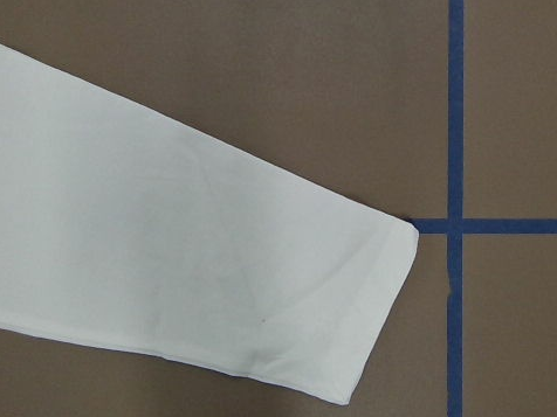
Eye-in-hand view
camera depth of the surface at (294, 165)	0.338 m
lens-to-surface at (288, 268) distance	0.339 m
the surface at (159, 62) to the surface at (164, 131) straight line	0.043 m
